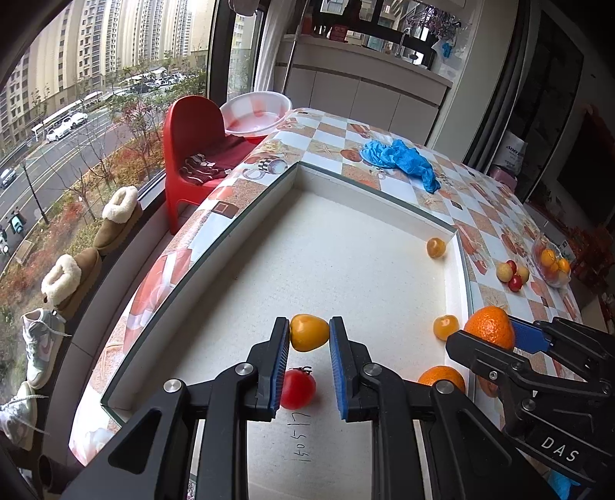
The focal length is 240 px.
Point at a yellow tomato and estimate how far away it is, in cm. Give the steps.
Position in the image: (308, 330)
Edge pixels: (309, 314), (309, 350)
Size in pixels = 350 - 314 = 36 px
True size ~ 1.8 cm
Depth = focal length * true size / size in pixels = 240 * 1.8 / 36 = 12.0 cm
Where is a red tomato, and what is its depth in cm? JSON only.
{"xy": [300, 384], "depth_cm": 12.0}
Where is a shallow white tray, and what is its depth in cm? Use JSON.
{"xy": [325, 245], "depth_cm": 22.5}
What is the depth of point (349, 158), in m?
0.382
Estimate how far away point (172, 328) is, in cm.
13.4
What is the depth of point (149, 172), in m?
1.165
